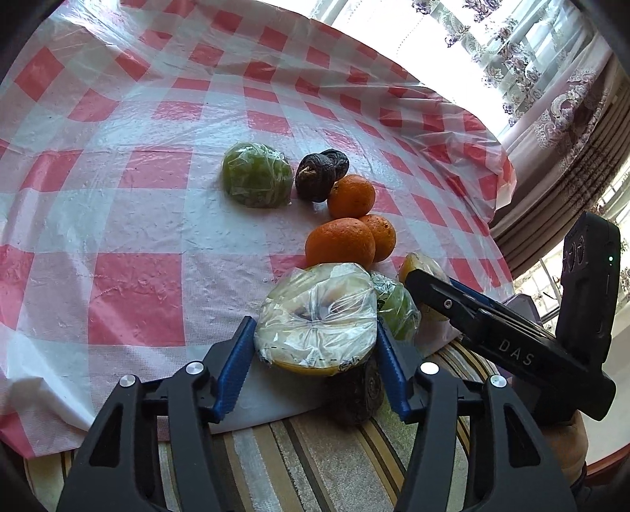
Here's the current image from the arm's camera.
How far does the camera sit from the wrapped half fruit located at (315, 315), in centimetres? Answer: 10.7 cm.
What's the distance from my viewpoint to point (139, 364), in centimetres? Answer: 8.6 cm.
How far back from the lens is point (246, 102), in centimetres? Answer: 27.4 cm.
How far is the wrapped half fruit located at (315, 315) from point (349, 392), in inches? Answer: 1.6 in.
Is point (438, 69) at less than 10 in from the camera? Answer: No.
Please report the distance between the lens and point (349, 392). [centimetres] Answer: 10.2 cm.
